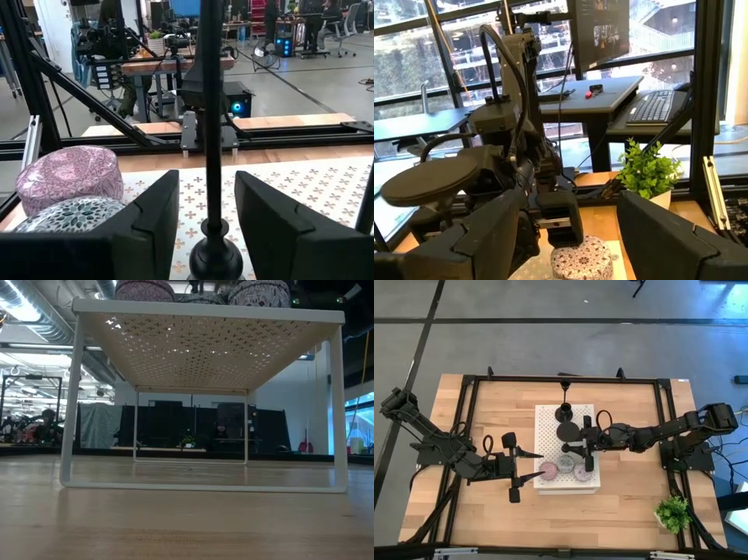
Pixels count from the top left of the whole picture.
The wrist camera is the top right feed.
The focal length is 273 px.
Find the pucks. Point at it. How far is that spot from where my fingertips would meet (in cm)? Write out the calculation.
Where the fingertips would meet: pixel (567, 201), depth ≈ 11.0 cm
Pucks: pixel (581, 257), depth ≈ 28.0 cm
Ahead = object depth - fingertip depth = 28.0 - 11.0 = 17.0 cm
Right of the fingertips ≈ 3.1 cm
Down from the fingertips ≈ 8.8 cm
Distance = √(ahead² + right² + down²) = √(17.0² + 3.1² + 8.8²) = 19.4 cm
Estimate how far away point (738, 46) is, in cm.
281.2
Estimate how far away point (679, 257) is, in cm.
6.6
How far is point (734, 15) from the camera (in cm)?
278.2
